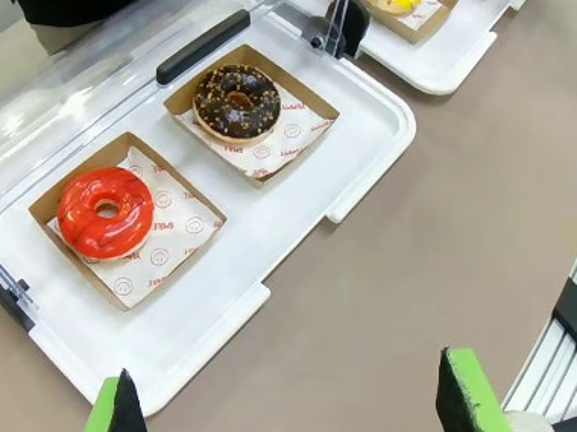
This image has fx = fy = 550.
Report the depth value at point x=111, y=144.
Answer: 52.1cm
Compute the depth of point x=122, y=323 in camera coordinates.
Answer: 47.2cm
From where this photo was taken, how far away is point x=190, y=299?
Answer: 49.4cm
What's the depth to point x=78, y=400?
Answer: 44.1cm
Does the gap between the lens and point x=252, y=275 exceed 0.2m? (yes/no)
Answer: yes
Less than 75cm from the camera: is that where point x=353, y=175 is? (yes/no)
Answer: yes
